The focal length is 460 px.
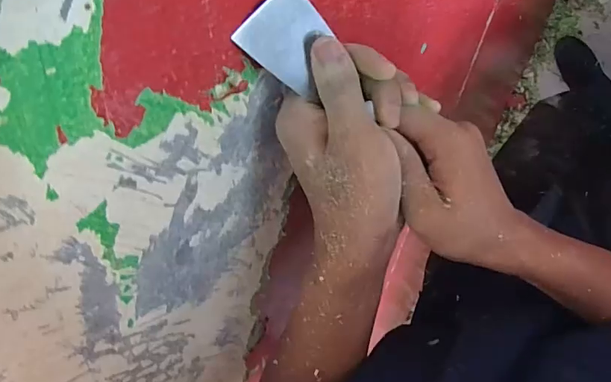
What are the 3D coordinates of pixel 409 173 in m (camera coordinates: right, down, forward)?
(0.057, -0.010, 0.253)

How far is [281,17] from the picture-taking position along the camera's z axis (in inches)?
8.61

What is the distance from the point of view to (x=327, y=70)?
0.746ft

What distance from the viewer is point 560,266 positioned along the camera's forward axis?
262 millimetres

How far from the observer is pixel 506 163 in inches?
24.82

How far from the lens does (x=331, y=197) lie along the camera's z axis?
0.24 metres

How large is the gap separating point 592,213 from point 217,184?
42.0 centimetres

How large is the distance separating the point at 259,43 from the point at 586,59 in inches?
47.20

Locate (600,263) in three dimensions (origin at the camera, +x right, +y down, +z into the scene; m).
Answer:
(0.203, 0.043, 0.267)

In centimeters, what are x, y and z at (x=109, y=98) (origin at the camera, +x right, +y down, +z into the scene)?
(-7.7, -3.9, 16.6)

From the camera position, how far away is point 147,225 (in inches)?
8.81

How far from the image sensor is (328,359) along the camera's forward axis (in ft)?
1.03

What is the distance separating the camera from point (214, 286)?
31.4 centimetres

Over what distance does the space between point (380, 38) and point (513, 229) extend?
181 millimetres

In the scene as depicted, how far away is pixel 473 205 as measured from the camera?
253mm
